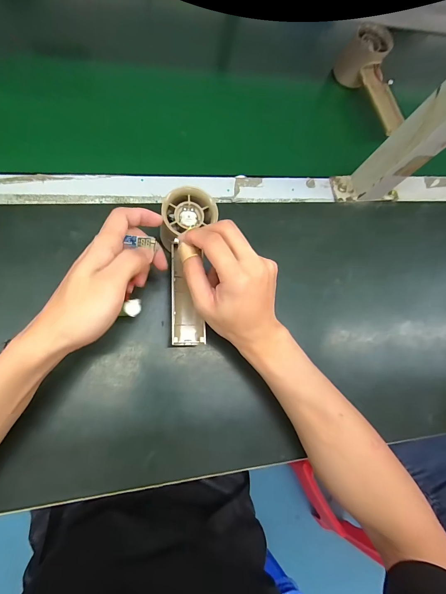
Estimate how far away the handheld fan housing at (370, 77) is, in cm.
42.0
